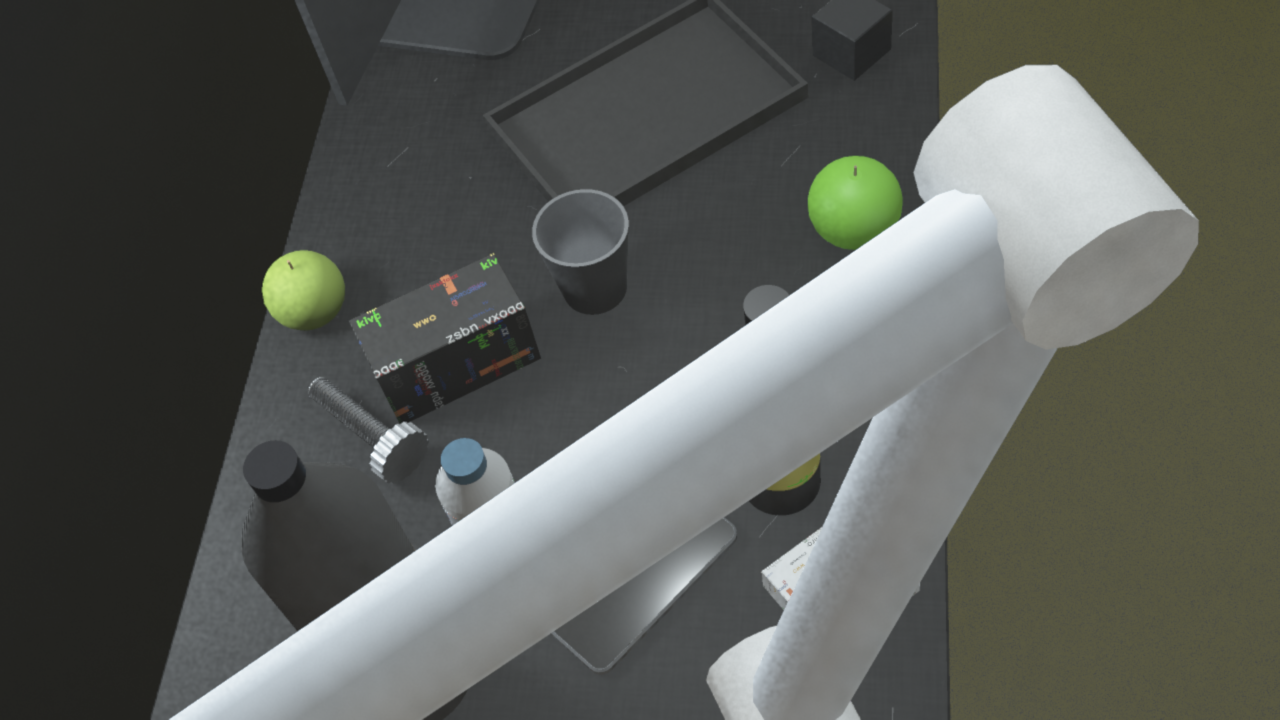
am i right that the spot at (1118,32) is further from camera than the bolt seen at (387,444) Answer: yes
am i right that the box seen at (447,338) is further from camera than the tray seen at (647,105) Answer: no
am i right that the cup seen at (582,240) is further from camera than the spot at (1233,308) Answer: no
am i right that the spot at (635,592) is further from camera than the spot at (847,24) Answer: no
am i right that the spot at (1141,241) is further from camera than the spot at (310,453) Answer: no
